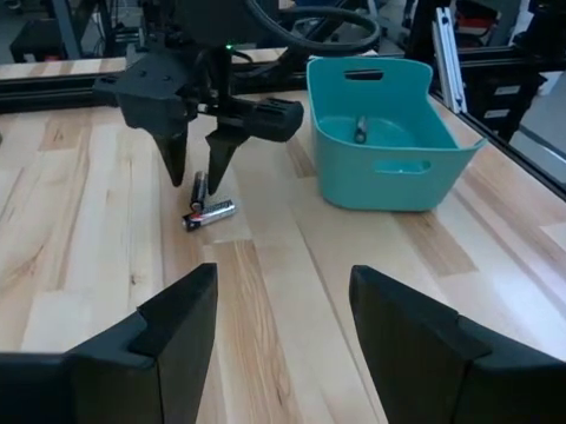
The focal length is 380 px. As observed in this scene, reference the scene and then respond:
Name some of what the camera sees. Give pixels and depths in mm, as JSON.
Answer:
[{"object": "teal plastic tray", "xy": [379, 118], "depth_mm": 518}]

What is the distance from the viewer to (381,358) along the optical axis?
0.287 feet

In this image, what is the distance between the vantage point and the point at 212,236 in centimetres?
34.6

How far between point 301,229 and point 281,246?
0.031 m

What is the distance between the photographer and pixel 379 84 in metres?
0.493

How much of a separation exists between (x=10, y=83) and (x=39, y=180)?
0.254 meters

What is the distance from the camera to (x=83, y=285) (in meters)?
0.293

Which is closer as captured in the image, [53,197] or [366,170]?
[366,170]

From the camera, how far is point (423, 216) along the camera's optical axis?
384mm

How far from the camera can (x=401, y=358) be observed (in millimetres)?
79

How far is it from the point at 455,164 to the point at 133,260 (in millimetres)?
287

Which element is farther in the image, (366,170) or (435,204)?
(435,204)

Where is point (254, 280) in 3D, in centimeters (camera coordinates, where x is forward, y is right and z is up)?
(31.0, -2.4, -5.6)

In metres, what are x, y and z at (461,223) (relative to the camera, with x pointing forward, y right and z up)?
(0.380, 0.170, -0.011)

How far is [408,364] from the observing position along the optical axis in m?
0.076

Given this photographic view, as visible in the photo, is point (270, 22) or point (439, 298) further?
point (439, 298)

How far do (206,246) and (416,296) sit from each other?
26.8 cm

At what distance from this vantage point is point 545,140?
2.192 meters
